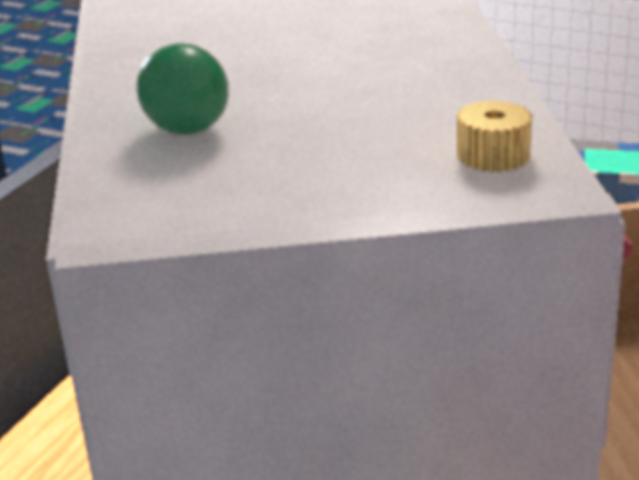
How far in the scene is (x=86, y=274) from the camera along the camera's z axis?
0.462 m

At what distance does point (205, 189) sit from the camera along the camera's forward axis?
1.673 feet

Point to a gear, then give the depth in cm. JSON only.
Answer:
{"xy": [495, 135], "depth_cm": 50.4}

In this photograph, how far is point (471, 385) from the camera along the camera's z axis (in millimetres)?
508

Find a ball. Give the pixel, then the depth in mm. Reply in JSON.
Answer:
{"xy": [183, 88], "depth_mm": 531}

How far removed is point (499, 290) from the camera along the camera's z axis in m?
0.486

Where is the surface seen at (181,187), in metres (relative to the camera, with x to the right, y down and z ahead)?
(-0.056, -0.021, 0.512)

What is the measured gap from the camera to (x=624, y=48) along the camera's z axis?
1.145 m

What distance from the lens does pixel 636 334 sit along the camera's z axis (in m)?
0.895

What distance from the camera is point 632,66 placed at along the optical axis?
1150 millimetres

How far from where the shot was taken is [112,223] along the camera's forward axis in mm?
488
